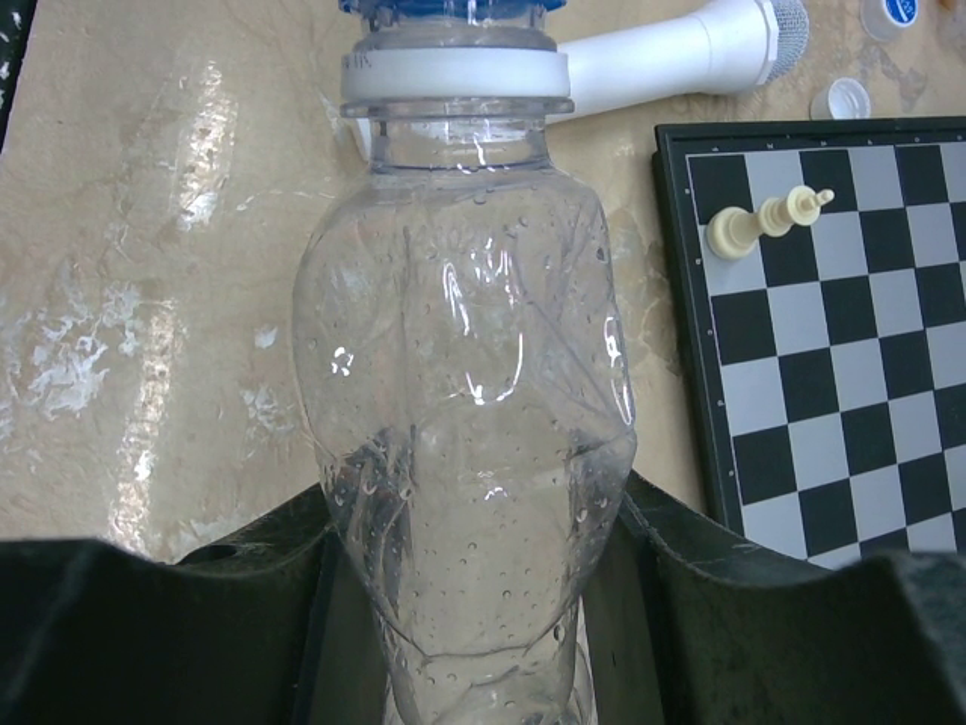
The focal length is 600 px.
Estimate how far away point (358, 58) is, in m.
0.073
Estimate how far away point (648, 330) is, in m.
0.307
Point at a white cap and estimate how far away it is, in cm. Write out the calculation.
Position in the image: (842, 98)
Opposite edges: (813, 99), (868, 97)
Span in the image = √((868 - 813)² + (99 - 97)²) = 55 px
Actual span ≈ 3.2 cm
Depth = focal length × actual span / span in the image = 600 × 3.2 / 55 = 34.9 cm
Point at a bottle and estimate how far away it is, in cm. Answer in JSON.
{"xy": [458, 339], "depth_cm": 7.4}
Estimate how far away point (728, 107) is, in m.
0.326
